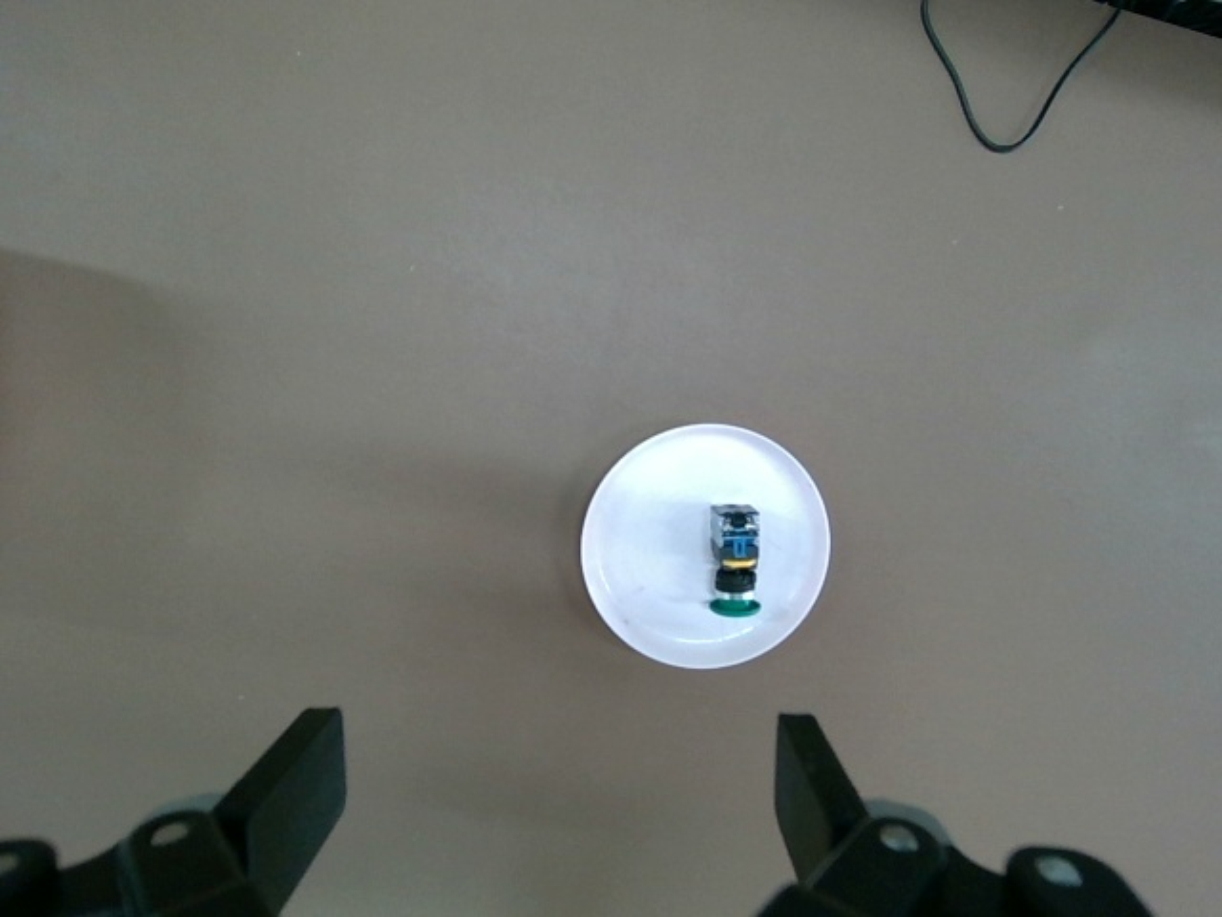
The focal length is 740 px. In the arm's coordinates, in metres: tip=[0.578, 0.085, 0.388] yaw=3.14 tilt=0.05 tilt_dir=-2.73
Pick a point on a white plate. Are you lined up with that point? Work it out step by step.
White plate: at (640, 554)
Going straight down, the gripper lands at: (574, 491)
Gap right in the picture ≈ 0.047 m
Gap up in the picture ≈ -0.048 m
Picture right, in the arm's axes = (cos(yaw), sin(yaw)) = (cos(3.14), sin(3.14)) = (-1.000, 0.002)
Picture up, in the arm's axes = (-sin(yaw), cos(yaw)) = (-0.002, -1.000)
Move = gap right × picture right + gap up × picture up = 0.047 × (-1.000, 0.002) + (-0.048) × (-0.002, -1.000) = (-0.047, 0.048) m
Target = tip + move = (0.578, 0.085) + (-0.047, 0.048) = (0.531, 0.133) m
Length of the move = √((-0.047)² + 0.048²) = 0.067 m
Lined up (within 0.02 m)? 0.067 ≥ 0.02, so no
